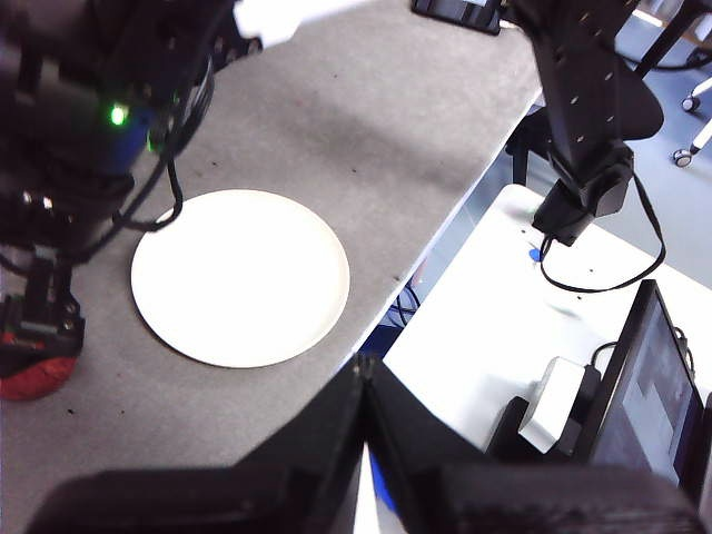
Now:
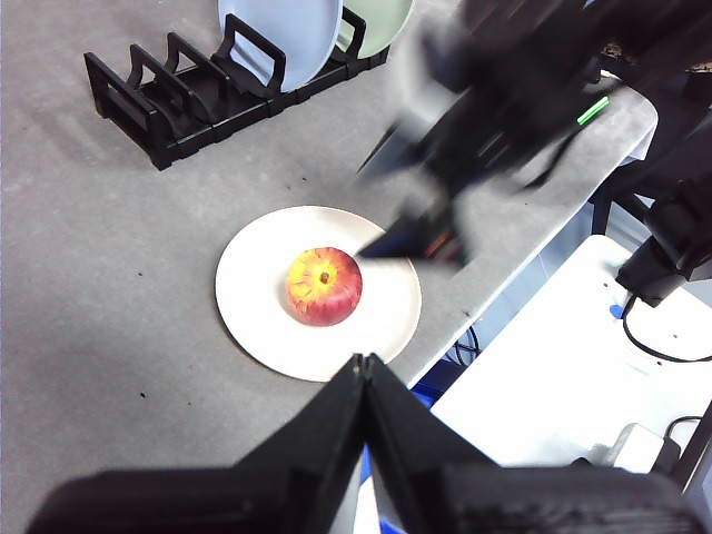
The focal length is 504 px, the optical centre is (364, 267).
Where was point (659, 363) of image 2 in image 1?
[578, 297]
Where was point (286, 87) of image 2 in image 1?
hidden
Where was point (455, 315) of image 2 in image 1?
[385, 281]
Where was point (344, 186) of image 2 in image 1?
[258, 166]
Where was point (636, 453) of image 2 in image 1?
[560, 384]
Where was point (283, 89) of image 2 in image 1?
hidden
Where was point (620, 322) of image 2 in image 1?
[538, 264]
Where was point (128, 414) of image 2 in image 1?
[58, 433]
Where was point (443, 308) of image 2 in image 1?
[373, 276]
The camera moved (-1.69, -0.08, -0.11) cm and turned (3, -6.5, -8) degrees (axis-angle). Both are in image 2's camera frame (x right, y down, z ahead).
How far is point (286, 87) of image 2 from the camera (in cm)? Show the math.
Match in image 1: hidden, so can't triangulate
Depth: about 62.8 cm
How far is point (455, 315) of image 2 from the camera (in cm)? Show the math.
Match in image 1: (385, 281)
Lens distortion: small
Corrected for the turn = (385, 281) rotated by (-3, 6.5, 8) degrees = (439, 315)
Shift in x = 439 - 455 = -16 px
Pixels from centre = 439 - 364 = 75 px
Depth = (focal length * move right - pixels from centre * move ahead) / shift = (504 * (-1.69) - 75 * (-0.11)) / (-16) = (-851.76 - (-8.25)) / (-16) = -843.51 / (-16) = 52.7 cm
